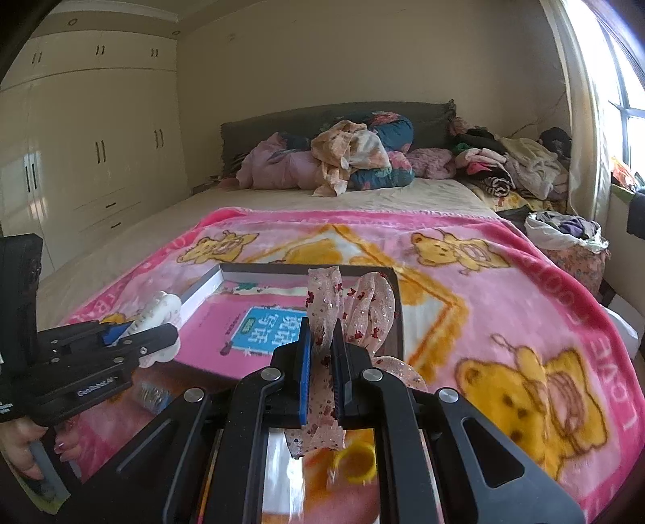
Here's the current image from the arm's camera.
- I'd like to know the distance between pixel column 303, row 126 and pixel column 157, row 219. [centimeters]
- I get 139.9 centimeters.
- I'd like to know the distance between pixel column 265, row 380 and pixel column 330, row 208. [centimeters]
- I get 86.4 centimeters.
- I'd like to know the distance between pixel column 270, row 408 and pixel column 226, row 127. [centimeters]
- I get 261.8 centimeters.
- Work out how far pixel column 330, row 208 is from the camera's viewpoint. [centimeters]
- Somewhere near 89.9 centimeters.
